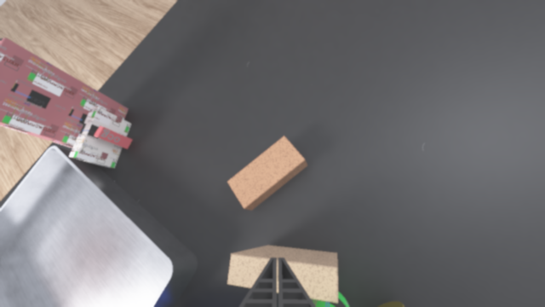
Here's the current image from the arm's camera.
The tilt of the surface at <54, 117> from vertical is 0°.
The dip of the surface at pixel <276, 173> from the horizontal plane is 0°.
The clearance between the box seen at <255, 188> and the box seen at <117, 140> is 22.4 centimetres.
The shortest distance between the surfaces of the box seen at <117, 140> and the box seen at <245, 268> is 29.9 centimetres.
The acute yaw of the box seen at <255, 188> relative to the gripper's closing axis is 36°.
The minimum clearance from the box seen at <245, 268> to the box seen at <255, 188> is 4.7 centimetres.
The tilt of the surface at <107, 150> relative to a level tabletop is 90°.
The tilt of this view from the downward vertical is 25°.
